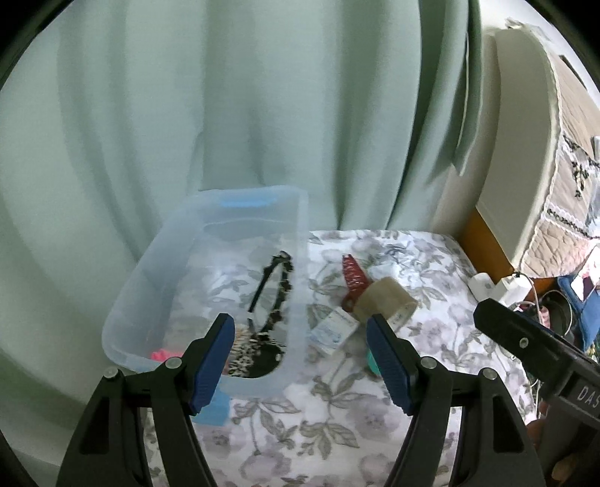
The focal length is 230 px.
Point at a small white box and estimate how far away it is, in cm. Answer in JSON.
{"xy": [334, 332], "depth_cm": 30.9}
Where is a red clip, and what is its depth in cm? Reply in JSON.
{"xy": [353, 275], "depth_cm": 35.3}
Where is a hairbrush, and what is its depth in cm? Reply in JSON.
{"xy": [259, 355], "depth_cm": 27.4}
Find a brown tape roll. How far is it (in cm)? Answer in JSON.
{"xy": [385, 304], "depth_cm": 28.0}
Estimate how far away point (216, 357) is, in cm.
8.5
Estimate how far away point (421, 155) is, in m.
0.341
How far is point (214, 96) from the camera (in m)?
0.280
